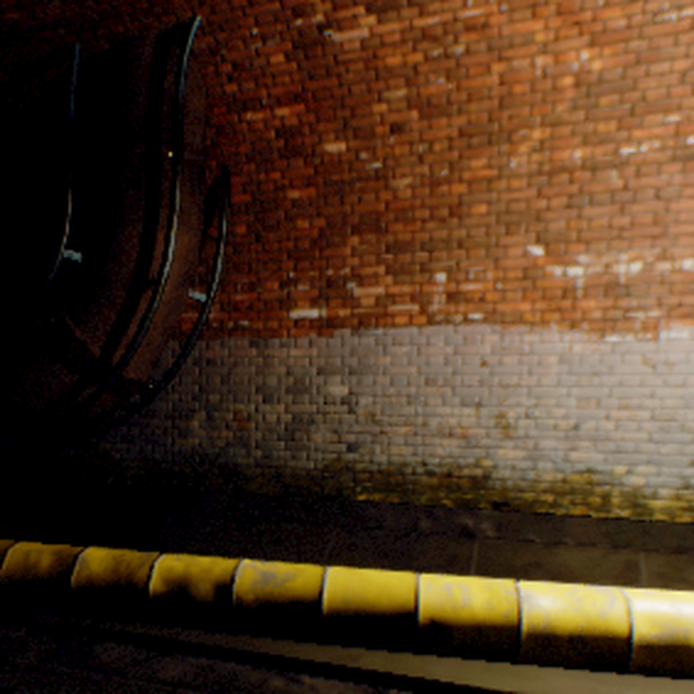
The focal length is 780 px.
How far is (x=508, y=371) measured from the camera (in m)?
7.46

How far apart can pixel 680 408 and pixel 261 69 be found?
4.48 metres

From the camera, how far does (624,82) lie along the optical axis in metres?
6.92

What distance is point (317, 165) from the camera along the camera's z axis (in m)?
7.62

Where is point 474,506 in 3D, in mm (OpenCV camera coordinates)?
(1105, 1497, 7435)

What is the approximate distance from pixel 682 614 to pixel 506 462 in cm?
340

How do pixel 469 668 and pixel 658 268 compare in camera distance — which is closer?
pixel 469 668

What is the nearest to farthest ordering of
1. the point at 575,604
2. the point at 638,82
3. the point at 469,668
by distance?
the point at 575,604, the point at 469,668, the point at 638,82

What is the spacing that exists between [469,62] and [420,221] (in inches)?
51.5

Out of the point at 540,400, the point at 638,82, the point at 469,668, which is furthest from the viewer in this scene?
the point at 540,400

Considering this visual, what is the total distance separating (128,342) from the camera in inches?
274

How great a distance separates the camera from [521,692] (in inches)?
180

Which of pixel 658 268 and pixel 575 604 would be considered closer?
pixel 575 604

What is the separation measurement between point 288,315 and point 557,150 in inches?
104

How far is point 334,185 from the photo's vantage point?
767cm

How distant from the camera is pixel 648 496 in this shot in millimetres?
7146

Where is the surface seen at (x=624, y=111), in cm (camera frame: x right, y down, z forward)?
(201, -172, 703)

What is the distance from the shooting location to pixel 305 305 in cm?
789

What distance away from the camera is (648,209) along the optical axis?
23.7 ft

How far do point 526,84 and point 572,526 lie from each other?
3606 mm

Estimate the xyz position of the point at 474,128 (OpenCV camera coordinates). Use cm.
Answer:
(95, -173, 726)

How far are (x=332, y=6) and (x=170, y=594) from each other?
4746mm
